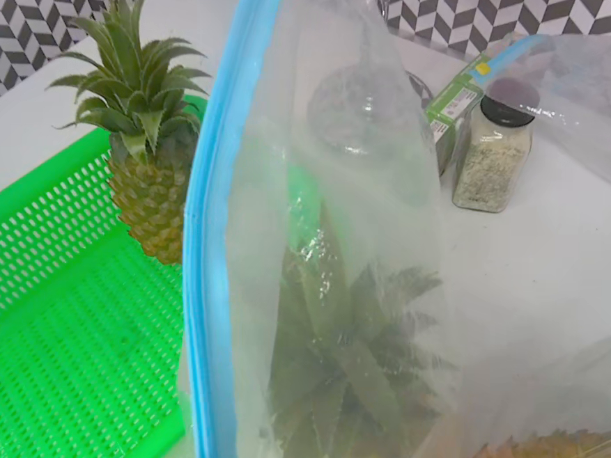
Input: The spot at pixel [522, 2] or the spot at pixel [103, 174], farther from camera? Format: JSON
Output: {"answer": "spot at pixel [522, 2]"}
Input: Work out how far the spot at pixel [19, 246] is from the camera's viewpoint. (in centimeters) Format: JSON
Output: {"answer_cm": 39.3}
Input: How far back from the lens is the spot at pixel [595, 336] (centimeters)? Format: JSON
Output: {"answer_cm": 40.6}
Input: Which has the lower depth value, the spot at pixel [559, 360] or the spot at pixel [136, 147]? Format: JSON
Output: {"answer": "spot at pixel [136, 147]"}
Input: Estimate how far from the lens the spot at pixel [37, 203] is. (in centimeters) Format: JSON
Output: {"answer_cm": 38.8}
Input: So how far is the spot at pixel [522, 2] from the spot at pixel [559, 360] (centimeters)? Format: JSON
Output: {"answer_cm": 35.9}
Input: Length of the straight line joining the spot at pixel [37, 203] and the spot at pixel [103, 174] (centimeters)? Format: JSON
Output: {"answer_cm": 6.4}
